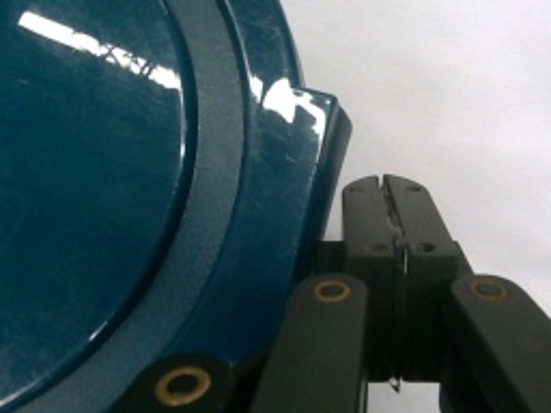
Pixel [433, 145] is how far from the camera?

0.155 m

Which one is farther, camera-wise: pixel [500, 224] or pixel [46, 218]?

pixel [500, 224]

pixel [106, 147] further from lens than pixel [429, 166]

no

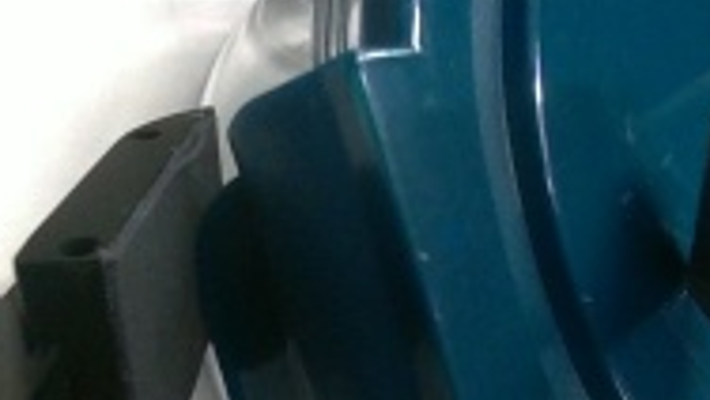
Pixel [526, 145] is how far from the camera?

0.098 m

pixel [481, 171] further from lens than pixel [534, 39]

no

